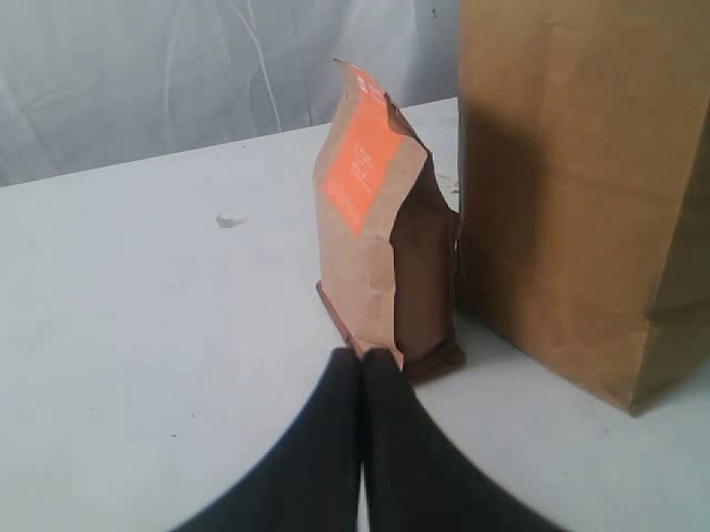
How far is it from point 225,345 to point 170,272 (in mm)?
121

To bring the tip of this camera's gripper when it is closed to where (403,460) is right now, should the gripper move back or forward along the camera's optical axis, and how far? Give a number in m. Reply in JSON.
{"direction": "back", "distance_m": 0.045}

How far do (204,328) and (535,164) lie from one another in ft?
0.831

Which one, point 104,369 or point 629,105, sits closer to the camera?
point 629,105

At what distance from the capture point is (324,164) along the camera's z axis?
1.133ft

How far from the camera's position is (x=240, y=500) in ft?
0.212

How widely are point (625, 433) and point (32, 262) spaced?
0.493 metres

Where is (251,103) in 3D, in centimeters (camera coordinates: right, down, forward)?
(-13.8, -18.7, 74.0)

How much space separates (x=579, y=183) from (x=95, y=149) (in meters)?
0.654

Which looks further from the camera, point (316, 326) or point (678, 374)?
point (316, 326)

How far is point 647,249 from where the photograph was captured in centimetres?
24.2

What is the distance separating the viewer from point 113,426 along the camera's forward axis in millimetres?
323

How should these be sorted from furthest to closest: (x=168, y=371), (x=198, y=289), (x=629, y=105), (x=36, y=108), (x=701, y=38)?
(x=36, y=108), (x=198, y=289), (x=168, y=371), (x=629, y=105), (x=701, y=38)

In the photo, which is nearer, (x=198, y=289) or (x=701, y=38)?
(x=701, y=38)

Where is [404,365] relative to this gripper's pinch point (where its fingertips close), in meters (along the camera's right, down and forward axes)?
(0.028, 0.041, 0.200)

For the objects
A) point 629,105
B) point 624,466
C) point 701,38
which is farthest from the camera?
point 624,466

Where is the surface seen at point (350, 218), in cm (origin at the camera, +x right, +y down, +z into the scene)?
(-0.2, -1.3, 30.0)

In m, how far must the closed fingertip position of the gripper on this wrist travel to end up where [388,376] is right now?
0.021

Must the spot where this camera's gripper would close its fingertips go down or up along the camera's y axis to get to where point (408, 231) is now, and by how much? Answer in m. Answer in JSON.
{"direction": "up", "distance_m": 0.037}

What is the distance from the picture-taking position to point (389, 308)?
29.5 cm

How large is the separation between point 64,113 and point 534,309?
2.091ft

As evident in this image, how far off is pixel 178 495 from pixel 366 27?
0.616 metres

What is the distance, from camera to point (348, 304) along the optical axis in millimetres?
331

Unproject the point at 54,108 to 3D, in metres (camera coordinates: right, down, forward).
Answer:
(-0.373, -0.167, 0.690)

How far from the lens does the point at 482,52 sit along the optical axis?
0.270m

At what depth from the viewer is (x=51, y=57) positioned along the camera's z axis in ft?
2.170

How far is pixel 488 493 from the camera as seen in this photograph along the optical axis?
0.067 m
